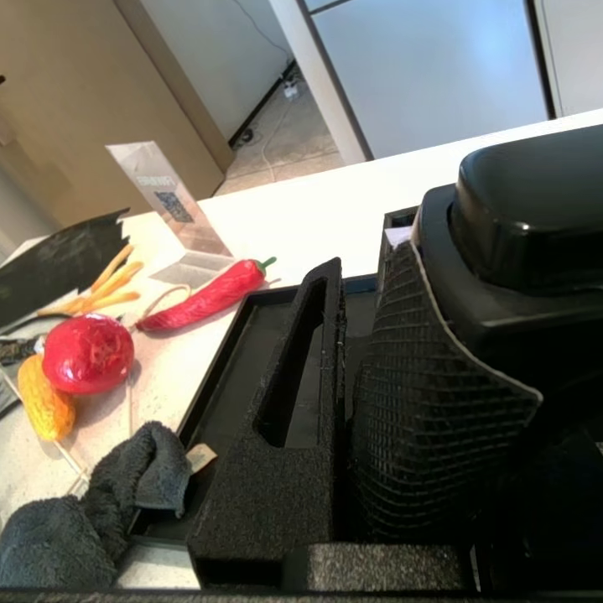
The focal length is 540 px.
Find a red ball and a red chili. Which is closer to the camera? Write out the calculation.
Red ball: pixel (88, 361), depth ~ 49.2 cm
Red chili: pixel (230, 287), depth ~ 54.6 cm
Compare the depths: 49.2 < 54.6
Answer: red ball
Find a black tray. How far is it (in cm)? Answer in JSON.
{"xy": [233, 375], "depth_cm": 47.3}
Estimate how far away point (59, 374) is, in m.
0.494
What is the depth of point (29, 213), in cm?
222.7
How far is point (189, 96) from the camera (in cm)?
294.6
